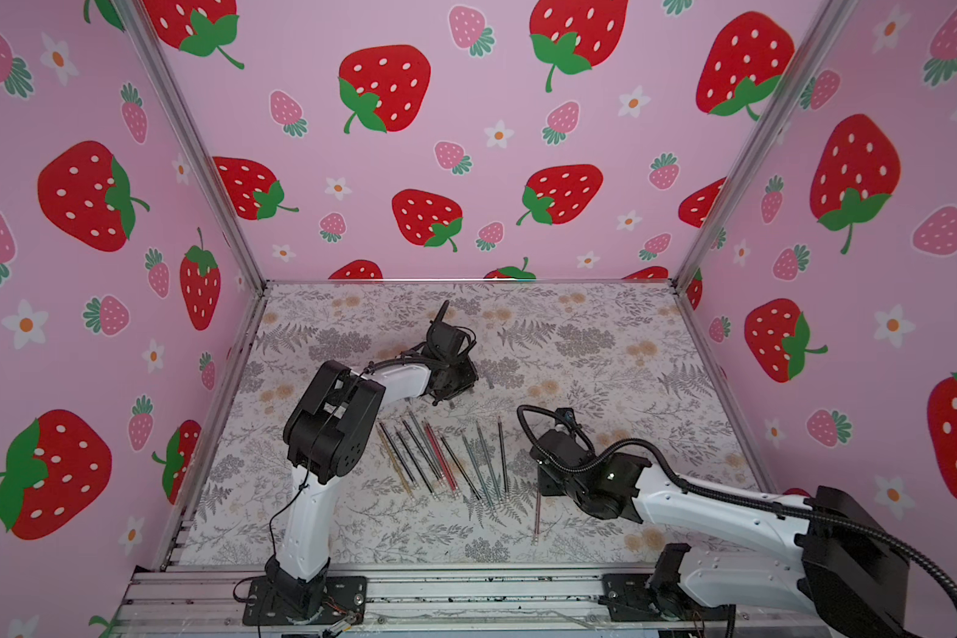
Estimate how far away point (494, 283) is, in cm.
124.9
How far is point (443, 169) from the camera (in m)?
1.017
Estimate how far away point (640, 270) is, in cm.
125.4
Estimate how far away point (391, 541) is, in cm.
81.9
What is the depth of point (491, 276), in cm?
126.7
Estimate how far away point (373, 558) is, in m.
0.804
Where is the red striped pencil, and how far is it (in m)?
(451, 478), 0.889 m
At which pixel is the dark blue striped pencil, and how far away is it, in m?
(396, 431), 0.962 m
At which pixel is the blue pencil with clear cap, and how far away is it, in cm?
(435, 462), 91.2 cm
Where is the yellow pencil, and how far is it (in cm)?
(384, 438), 94.7 cm
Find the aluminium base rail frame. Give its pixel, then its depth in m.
(171, 613), 0.752 m
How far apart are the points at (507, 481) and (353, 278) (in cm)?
70.5
